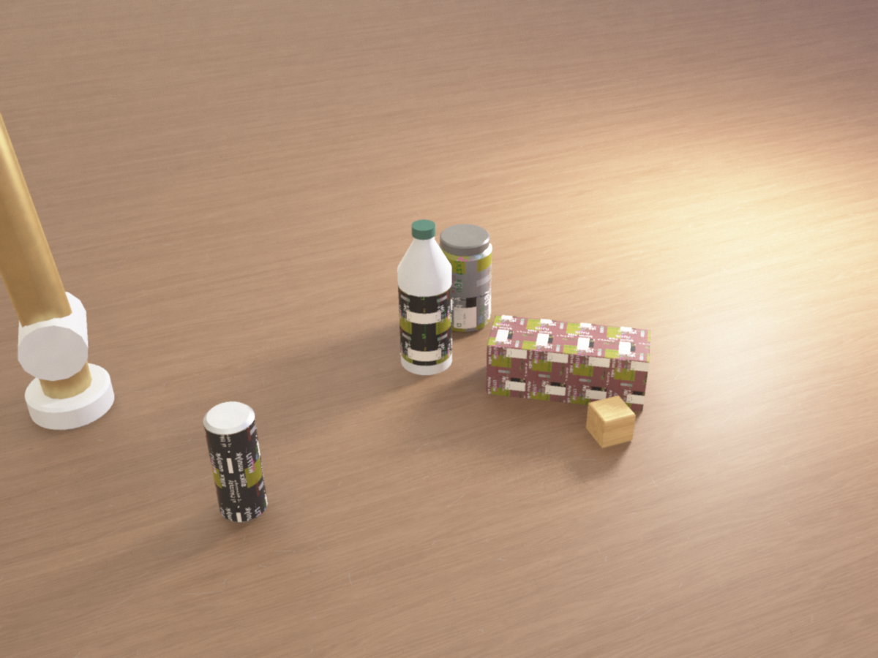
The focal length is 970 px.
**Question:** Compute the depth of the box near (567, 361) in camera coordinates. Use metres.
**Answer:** It's about 1.20 metres away.

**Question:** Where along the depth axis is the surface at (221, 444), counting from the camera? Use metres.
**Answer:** About 1.00 metres from the camera.

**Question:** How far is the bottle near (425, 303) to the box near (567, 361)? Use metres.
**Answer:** It comes to 0.19 metres.

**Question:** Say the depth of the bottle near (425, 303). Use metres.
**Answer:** About 1.23 metres.

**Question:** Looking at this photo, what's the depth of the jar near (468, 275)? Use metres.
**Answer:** Estimated at 1.31 metres.

